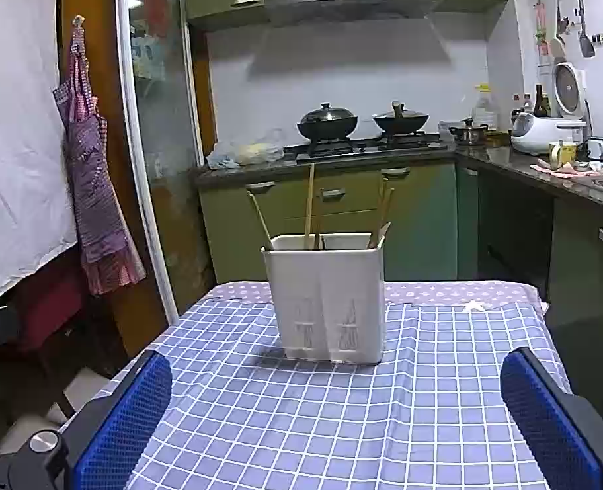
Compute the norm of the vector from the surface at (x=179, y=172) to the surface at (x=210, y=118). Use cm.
Best guess: 66.4 cm.

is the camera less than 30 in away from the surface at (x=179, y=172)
no

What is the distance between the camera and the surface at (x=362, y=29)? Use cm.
Around 218.7 cm.

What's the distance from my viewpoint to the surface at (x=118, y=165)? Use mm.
Roughly 1403 mm from the viewpoint.

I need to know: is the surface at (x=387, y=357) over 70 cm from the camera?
no

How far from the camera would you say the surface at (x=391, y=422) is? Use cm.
Looks like 39.1 cm.

